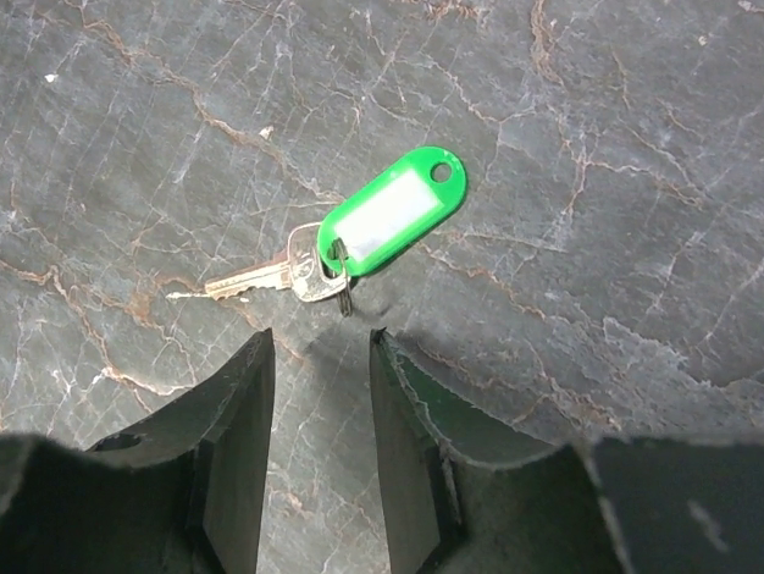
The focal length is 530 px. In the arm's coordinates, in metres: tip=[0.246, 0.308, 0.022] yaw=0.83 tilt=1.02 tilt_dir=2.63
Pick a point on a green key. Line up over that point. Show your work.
Green key: pixel (414, 196)
Going straight down, the gripper lands at: (337, 341)
Error right in the image ≈ 0.025 m
Error up in the image ≈ 0.042 m
Image right, in the arm's axes = (cos(yaw), sin(yaw)) = (cos(0.83), sin(0.83)) = (0.675, 0.738)
Image up, in the arm's axes = (-sin(yaw), cos(yaw)) = (-0.738, 0.675)
Move = error right × image right + error up × image up = 0.025 × (0.675, 0.738) + 0.042 × (-0.738, 0.675) = (-0.014, 0.047) m
New position = tip + move = (0.246, 0.308) + (-0.014, 0.047) = (0.232, 0.355) m
Distance to move = √((-0.014)² + 0.047²) = 0.049 m
Already lined up (within 0.02 m)? 0.049 ≥ 0.02, so no
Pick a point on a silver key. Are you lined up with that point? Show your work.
Silver key: pixel (292, 271)
Going straight down, the gripper lands at: (337, 341)
Error right in the image ≈ -0.015 m
Error up in the image ≈ 0.023 m
Image right, in the arm's axes = (cos(yaw), sin(yaw)) = (cos(0.83), sin(0.83)) = (0.675, 0.738)
Image up, in the arm's axes = (-sin(yaw), cos(yaw)) = (-0.738, 0.675)
Move = error right × image right + error up × image up = -0.015 × (0.675, 0.738) + 0.023 × (-0.738, 0.675) = (-0.027, 0.004) m
New position = tip + move = (0.246, 0.308) + (-0.027, 0.004) = (0.219, 0.312) m
Distance to move = √((-0.027)² + 0.004²) = 0.027 m
Lined up (within 0.02 m)? 0.027 ≥ 0.02, so no
